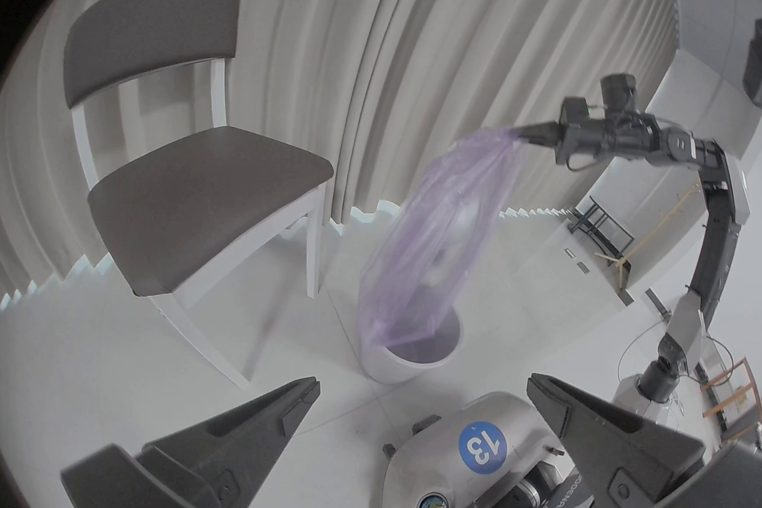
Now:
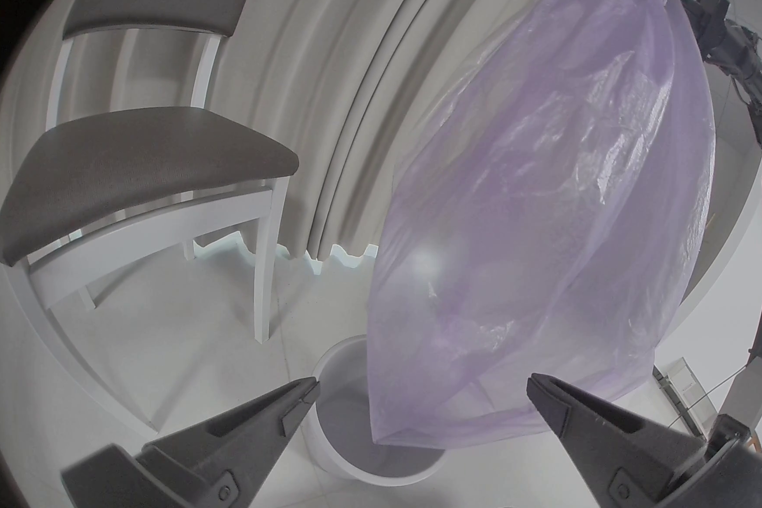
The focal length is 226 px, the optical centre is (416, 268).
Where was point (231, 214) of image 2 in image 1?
[294, 213]
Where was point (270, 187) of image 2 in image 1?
[314, 188]
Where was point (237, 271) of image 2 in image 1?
[282, 247]
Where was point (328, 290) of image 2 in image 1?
[355, 248]
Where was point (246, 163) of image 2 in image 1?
[301, 180]
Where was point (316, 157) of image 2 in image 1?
[329, 143]
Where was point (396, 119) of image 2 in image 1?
[391, 94]
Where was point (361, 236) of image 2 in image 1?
[373, 196]
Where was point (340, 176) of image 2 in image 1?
[351, 153]
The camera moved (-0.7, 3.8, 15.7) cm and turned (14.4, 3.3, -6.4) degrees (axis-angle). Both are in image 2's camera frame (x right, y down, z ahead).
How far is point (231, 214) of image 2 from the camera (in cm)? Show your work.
In image 1: (294, 213)
Lens distortion: too large to triangulate
Estimated depth ≈ 23.4 cm
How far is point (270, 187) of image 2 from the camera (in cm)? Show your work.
In image 1: (314, 188)
Lens distortion: too large to triangulate
Estimated depth ≈ 28.0 cm
